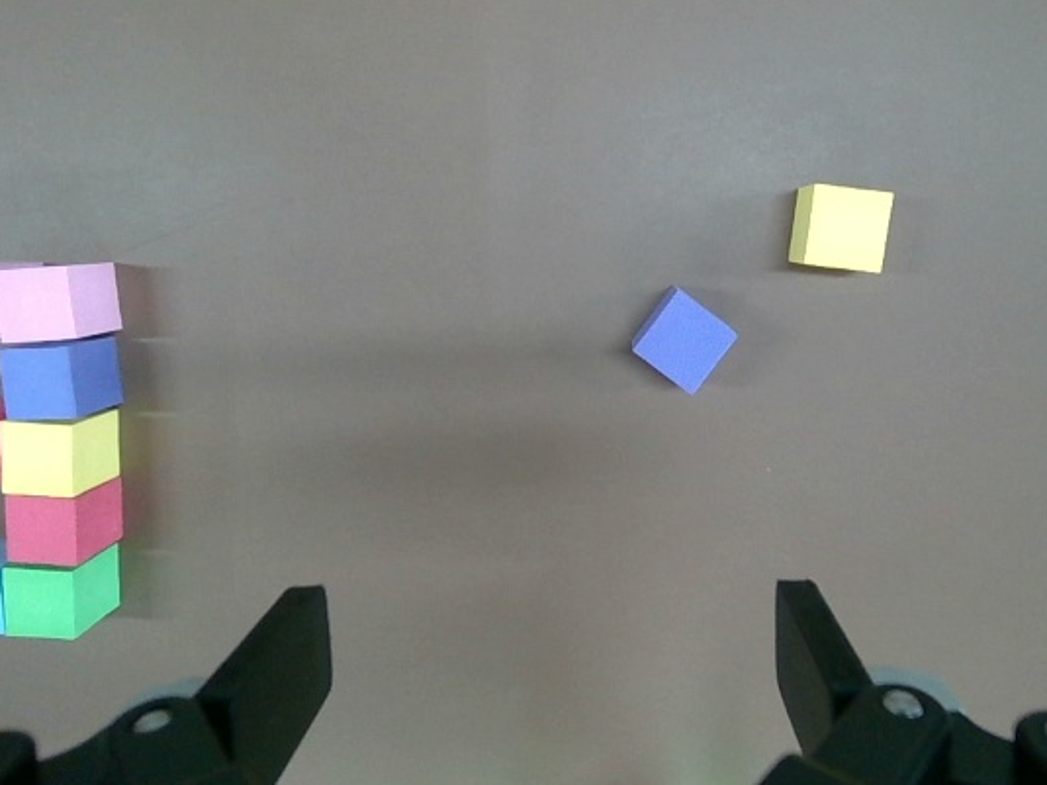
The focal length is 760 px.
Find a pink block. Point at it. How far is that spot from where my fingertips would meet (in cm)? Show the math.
Where the fingertips would meet: pixel (553, 596), depth ≈ 16.4 cm
Pink block: pixel (53, 531), depth ≈ 62.6 cm
Ahead = object depth - fingertip depth = 62.6 - 16.4 = 46.2 cm
Right of the fingertips ≈ -44.8 cm
Down from the fingertips ≈ 11.7 cm
Total distance = √(ahead² + right² + down²) = √(46.2² + (-44.8)² + 11.7²) = 65.4 cm
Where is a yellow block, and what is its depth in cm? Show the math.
Position in the image: (840, 230)
Opposite edges: (835, 267), (846, 187)
Size in pixels = √((846 - 835)² + (267 - 187)²) = 81 px
Actual size ≈ 6.1 cm
Distance = focal length · actual size / size in pixels = 760 · 6.1 / 81 = 57.2 cm
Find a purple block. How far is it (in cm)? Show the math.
Position in the image: (683, 337)
Opposite edges: (651, 316), (717, 365)
Size in pixels = √((717 - 651)² + (365 - 316)²) = 82 px
Actual size ≈ 6.4 cm
Distance = focal length · actual size / size in pixels = 760 · 6.4 / 82 = 59.3 cm
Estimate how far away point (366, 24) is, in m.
0.629
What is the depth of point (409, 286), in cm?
65.5
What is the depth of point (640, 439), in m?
0.665
